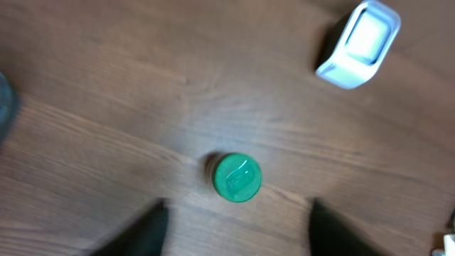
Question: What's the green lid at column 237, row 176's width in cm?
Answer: 6.5

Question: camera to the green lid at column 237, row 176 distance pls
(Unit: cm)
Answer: 30.5

